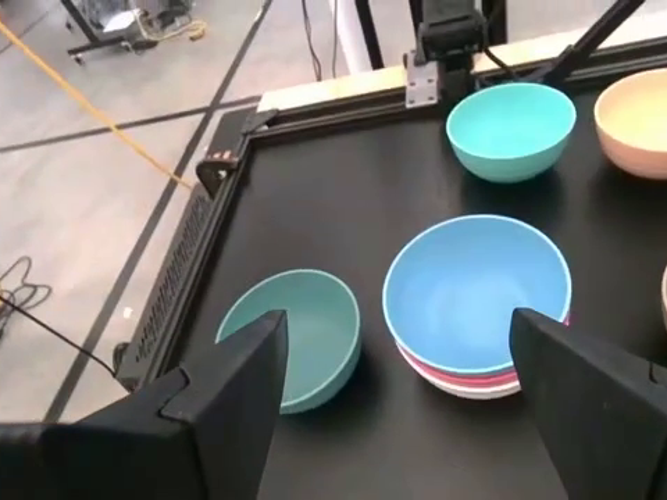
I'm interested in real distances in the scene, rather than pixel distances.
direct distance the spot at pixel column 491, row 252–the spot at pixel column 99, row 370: 1.70 m
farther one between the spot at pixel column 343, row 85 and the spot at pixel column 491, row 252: the spot at pixel column 343, row 85
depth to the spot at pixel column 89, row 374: 1.71 m
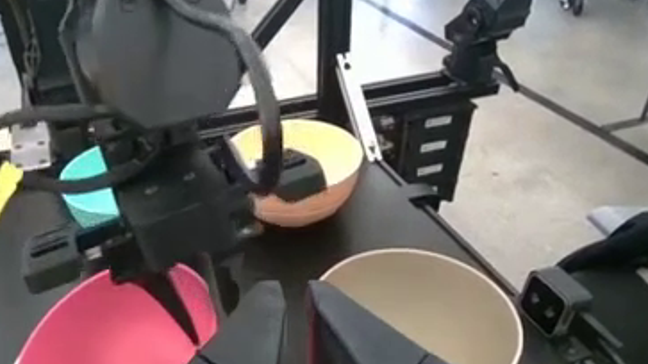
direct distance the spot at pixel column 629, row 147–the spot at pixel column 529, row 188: 0.62 m
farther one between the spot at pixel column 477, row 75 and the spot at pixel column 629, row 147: the spot at pixel column 629, row 147
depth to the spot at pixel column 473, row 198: 2.30 m
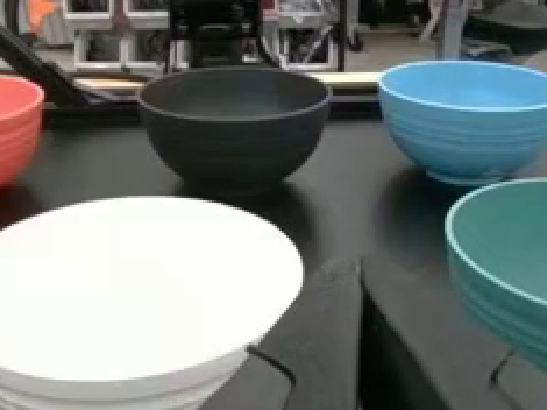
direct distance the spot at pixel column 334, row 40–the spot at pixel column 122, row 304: 2.10 m
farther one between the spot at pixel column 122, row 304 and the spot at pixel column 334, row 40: the spot at pixel column 334, row 40
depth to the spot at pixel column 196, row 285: 0.36 m
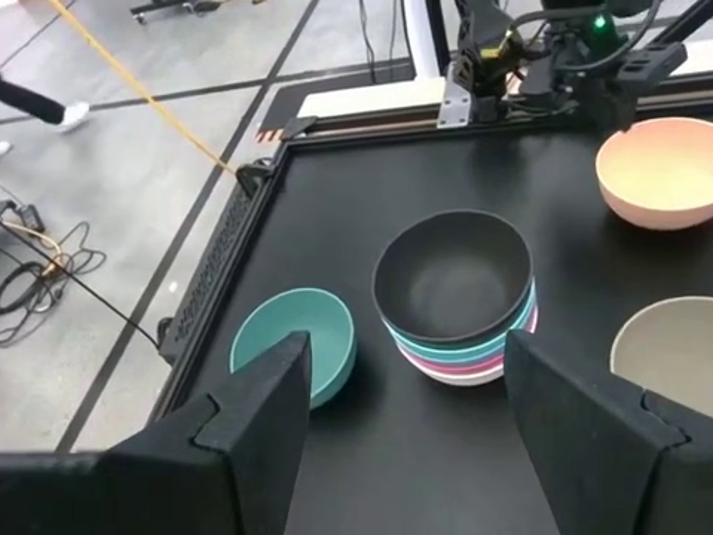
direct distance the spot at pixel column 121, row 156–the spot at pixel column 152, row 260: 1.06 m
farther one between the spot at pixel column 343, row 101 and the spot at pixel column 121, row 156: the spot at pixel column 121, row 156
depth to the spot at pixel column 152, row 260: 2.19 m
